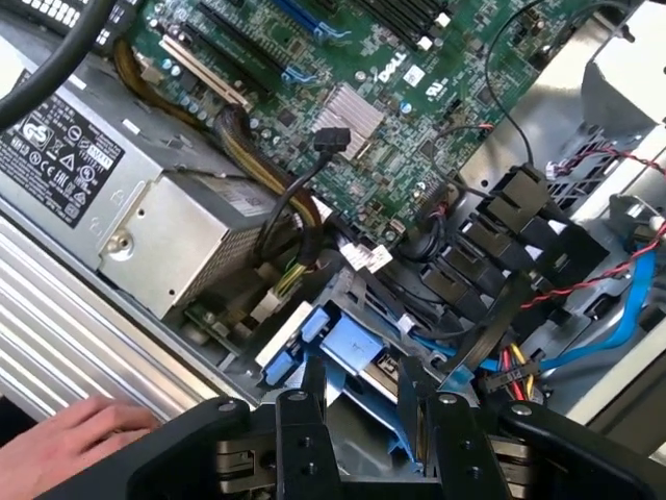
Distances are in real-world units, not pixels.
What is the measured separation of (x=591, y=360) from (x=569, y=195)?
119 mm

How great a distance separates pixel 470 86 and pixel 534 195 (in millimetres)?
117

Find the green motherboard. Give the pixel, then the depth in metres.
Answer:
(313, 53), 0.328 metres

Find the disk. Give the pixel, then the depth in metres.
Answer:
[349, 349], 0.214 metres

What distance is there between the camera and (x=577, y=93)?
324mm

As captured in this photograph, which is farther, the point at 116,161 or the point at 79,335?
the point at 79,335

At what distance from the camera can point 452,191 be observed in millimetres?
329

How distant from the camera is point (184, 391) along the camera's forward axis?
1.337ft

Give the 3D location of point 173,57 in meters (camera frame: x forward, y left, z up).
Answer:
(0.332, 0.130, 0.161)

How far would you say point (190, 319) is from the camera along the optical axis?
23.5cm

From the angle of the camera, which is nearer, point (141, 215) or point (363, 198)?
point (141, 215)

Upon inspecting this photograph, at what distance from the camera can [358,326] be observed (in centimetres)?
21.5

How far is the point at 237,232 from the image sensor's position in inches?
8.77

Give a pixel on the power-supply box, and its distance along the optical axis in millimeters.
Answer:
(126, 199), 204 millimeters

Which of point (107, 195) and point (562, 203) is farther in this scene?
point (562, 203)

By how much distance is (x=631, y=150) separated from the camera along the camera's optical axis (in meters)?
0.24

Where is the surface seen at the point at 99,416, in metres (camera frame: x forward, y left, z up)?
(0.376, 0.217, -0.150)

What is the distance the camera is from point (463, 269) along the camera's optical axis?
0.26m

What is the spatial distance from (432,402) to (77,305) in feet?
1.35

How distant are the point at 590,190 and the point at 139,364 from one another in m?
0.41
